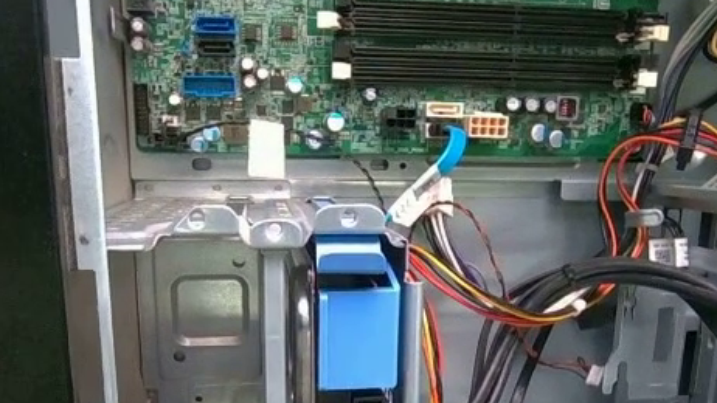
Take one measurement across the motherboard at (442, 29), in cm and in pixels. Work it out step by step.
Real size ≈ 24.4 cm
Opposite edges: (126, 29), (666, 29)
Size in the image = 666 − 126 = 540 px
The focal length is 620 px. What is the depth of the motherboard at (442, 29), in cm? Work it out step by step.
Depth = focal length × real size / size in the image = 620 × 24.4 / 540 = 28.0 cm
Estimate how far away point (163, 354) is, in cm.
31.6
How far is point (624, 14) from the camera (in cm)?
29.0
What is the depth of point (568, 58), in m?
0.293
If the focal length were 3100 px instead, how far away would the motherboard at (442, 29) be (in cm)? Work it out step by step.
Depth = focal length × real size / size in the image = 3100 × 24.4 / 540 = 140.1 cm
